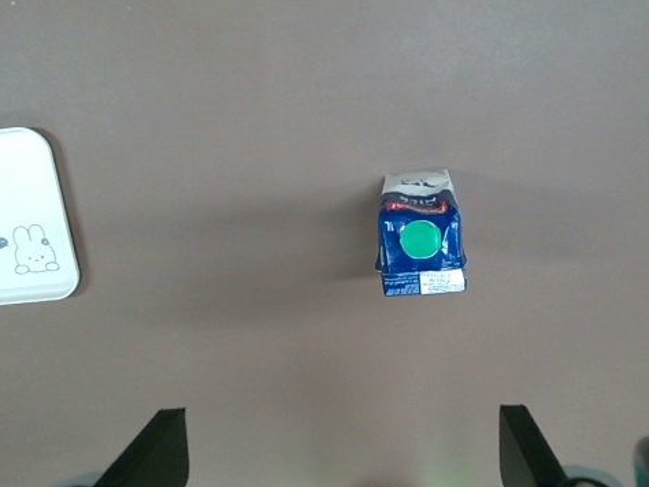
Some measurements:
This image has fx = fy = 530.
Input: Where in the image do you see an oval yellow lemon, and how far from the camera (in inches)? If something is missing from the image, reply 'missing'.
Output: missing
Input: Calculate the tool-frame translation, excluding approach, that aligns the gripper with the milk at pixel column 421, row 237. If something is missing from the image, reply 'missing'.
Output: 2.0 in to the right and 0.5 in up
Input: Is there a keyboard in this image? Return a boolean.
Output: false
